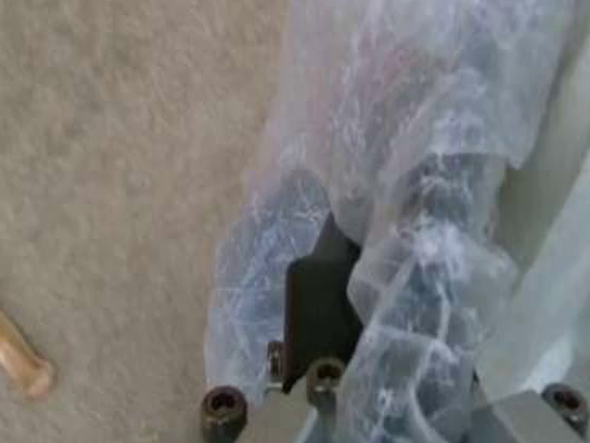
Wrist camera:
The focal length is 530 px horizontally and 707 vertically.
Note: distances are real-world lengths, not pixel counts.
Input: How long would a straight line from point (259, 290) to point (153, 86) be? Reply in plain English.
Output: Best guess: 270 millimetres.
Input: Can you tell how far point (85, 333) is from the camera? Reply in plain English.
Output: Depth: 352 millimetres.
Input: Tell me how far into the scene point (261, 214) sits, measured from the camera. Reply in plain English.
Output: It's about 159 millimetres away.
